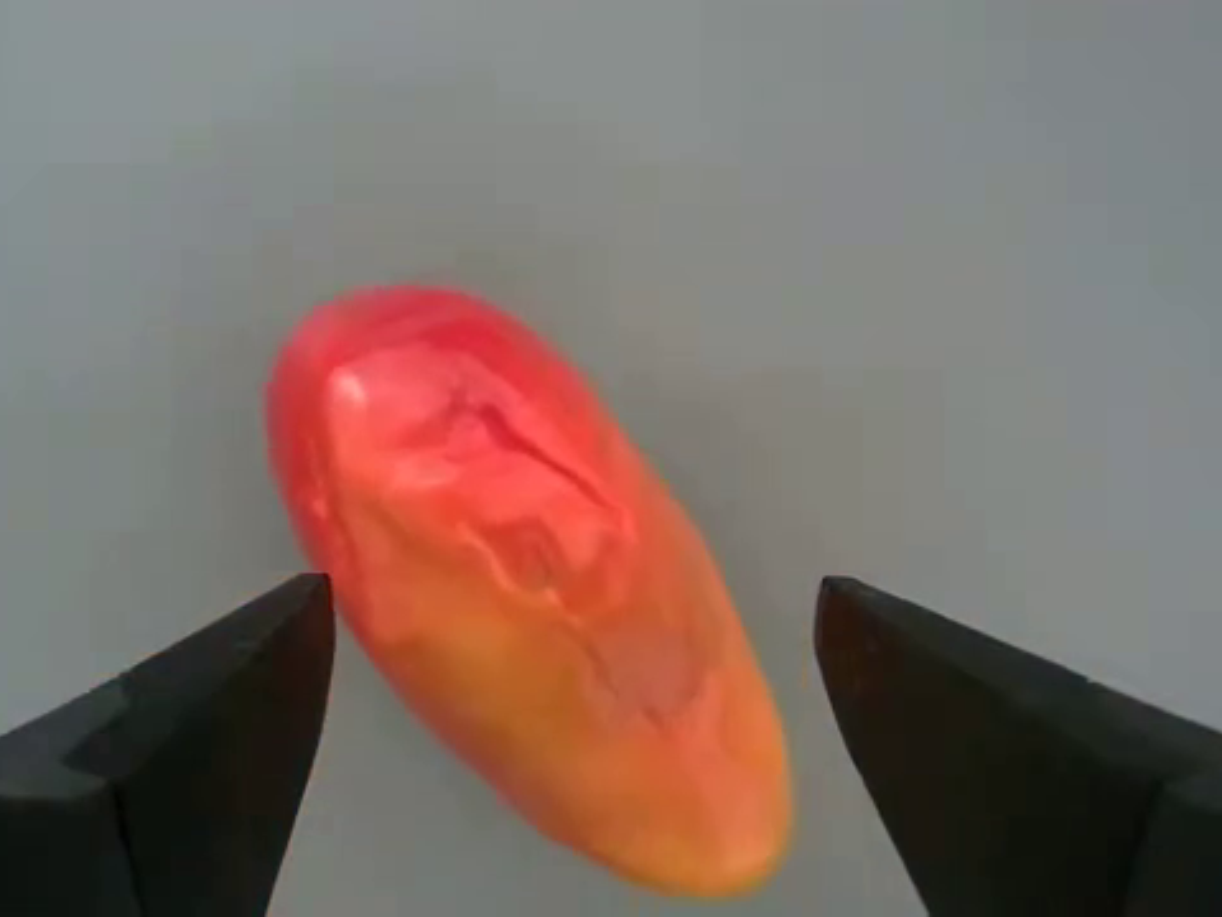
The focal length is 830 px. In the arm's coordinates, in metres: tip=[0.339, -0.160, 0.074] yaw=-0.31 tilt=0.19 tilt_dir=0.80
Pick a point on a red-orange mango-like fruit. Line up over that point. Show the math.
Red-orange mango-like fruit: at (523, 587)
Going straight down, the gripper lands at: (561, 570)
Error right in the image ≈ -0.006 m
Error up in the image ≈ -0.003 m
Image right, in the arm's axes = (cos(yaw), sin(yaw)) = (cos(-0.31), sin(-0.31)) = (0.952, -0.305)
Image up, in the arm's axes = (-sin(yaw), cos(yaw)) = (0.305, 0.952)
Move = error right · image right + error up · image up = -0.006 · (0.952, -0.305) + (-0.003) · (0.305, 0.952) = (-0.007, -0.001) m
New position = tip + move = (0.339, -0.160) + (-0.007, -0.001) = (0.332, -0.161) m
Length of the move = √((-0.007)² + (-0.001)²) = 0.007 m
Lined up before moving (within 0.02 m)? 0.007 < 0.02, so yes
